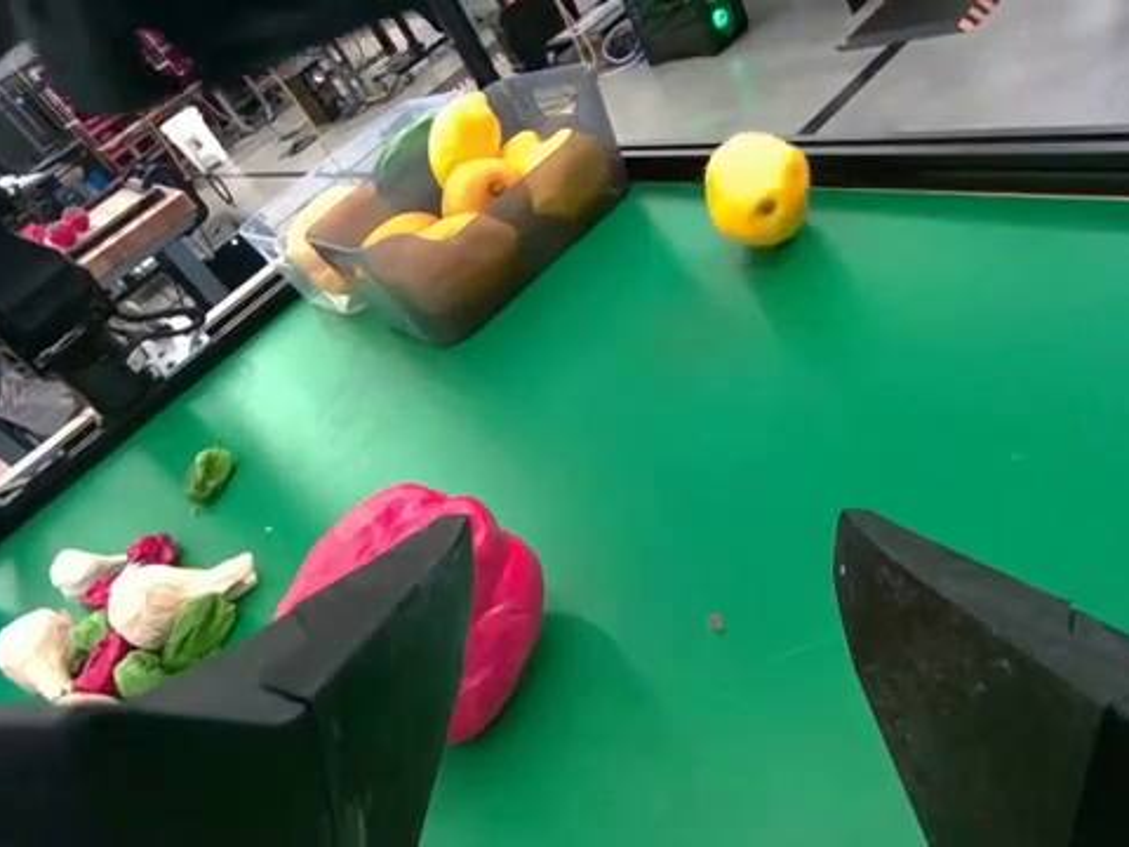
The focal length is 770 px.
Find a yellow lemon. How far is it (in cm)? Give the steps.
Position in the image: (466, 125)
Endpoints: (429, 152), (494, 118)
Span in the image = √((494 - 429)² + (152 - 118)²) = 73 px
Actual span ≈ 5.0 cm
Distance = focal length × actual span / span in the image = 770 × 5.0 / 73 = 52.7 cm
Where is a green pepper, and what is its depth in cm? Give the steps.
Position in the image: (210, 471)
Endpoints: (193, 499), (222, 451)
Span in the image = √((222 - 193)² + (499 - 451)²) = 56 px
Actual span ≈ 3.6 cm
Distance = focal length × actual span / span in the image = 770 × 3.6 / 56 = 49.5 cm
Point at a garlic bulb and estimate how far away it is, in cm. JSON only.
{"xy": [31, 645], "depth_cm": 40.3}
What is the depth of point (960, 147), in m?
0.361
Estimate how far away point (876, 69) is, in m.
2.339
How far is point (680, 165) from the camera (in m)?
0.508
